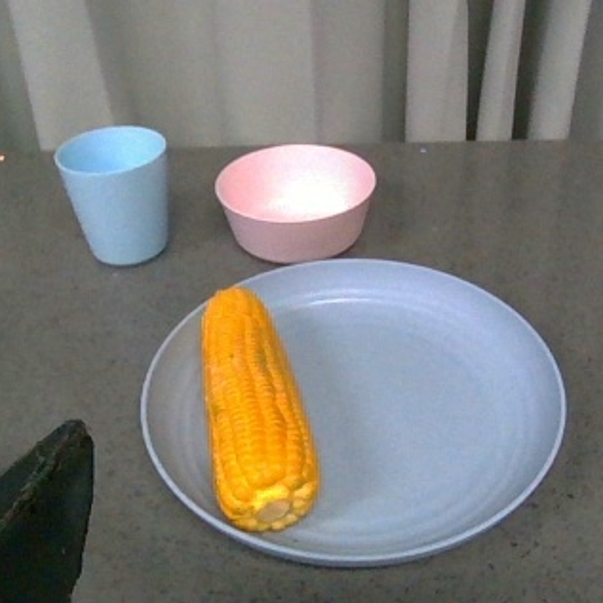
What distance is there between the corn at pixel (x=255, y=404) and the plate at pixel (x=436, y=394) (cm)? 11.3
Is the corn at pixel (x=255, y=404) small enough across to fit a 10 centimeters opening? Yep
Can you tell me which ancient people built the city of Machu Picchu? Machu Picchu was built by the Inca in the 15th century.
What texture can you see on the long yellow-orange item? Rows of bumpy kernels
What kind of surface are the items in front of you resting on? A dark grey, speckled surface
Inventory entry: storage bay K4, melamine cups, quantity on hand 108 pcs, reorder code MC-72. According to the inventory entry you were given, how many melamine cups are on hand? 108 pcs
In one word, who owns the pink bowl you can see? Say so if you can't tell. Unknown
